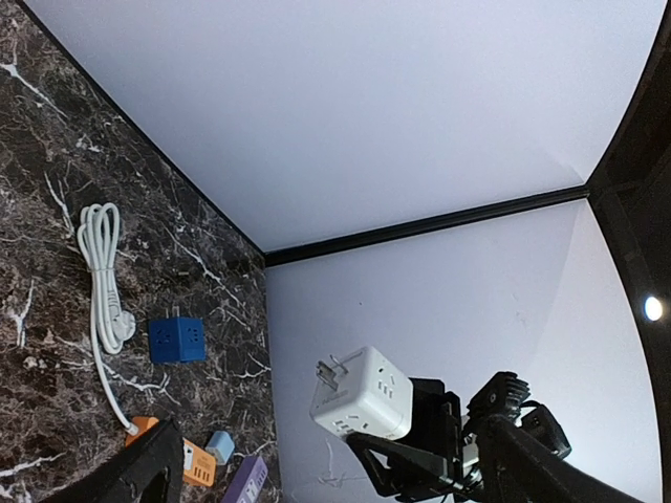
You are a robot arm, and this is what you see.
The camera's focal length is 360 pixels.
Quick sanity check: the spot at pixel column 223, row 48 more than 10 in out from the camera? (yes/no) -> yes
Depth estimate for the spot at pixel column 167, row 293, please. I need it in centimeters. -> 51.3 cm, roughly.
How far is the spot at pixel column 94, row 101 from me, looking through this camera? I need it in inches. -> That's 15.8 in.
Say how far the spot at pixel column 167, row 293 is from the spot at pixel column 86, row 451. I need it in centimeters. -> I get 27.3 cm.
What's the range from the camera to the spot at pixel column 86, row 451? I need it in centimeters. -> Roughly 28.4 cm from the viewpoint.
